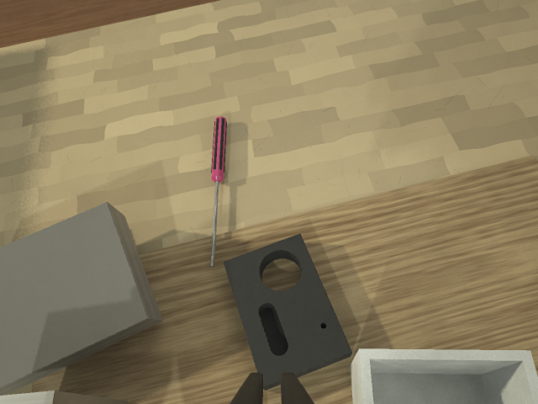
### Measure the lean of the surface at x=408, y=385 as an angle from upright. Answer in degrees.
90

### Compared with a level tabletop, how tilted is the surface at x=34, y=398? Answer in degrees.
0

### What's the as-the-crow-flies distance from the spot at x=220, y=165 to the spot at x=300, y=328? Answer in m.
0.162

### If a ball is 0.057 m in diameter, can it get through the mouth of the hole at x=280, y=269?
No

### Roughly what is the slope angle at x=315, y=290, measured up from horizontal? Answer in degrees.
0

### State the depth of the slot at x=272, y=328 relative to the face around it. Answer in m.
0.014

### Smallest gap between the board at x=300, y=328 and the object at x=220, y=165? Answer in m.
0.010

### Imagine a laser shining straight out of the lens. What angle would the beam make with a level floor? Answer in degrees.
60

